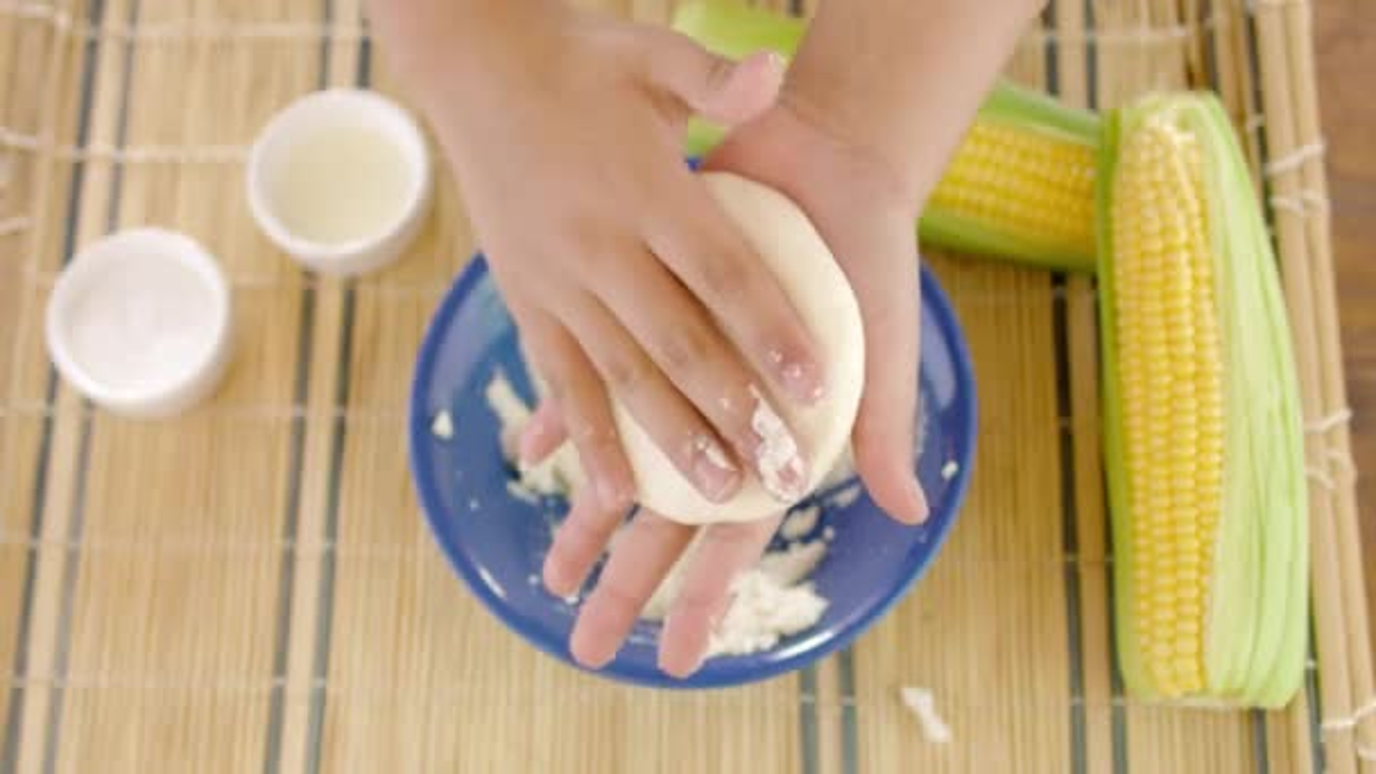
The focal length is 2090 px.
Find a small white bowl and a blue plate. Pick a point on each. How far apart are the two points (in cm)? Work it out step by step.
Small white bowl: pixel (141, 322), depth ≈ 68.7 cm
Blue plate: pixel (521, 528), depth ≈ 65.2 cm
Offset in the image plane ≈ 14.3 cm
Depth offset = 68.7 − 65.2 = 3.5 cm
Total distance = √(offset in the image plane² + depth offset²) = √(14.3² + 3.5²) = 14.7 cm
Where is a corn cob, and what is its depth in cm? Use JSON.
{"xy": [1198, 415], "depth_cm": 63.3}
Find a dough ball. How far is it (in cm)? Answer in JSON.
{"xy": [831, 345], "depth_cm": 56.3}
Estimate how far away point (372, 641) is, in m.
0.67
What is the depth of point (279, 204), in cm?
69.3
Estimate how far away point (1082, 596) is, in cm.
67.4
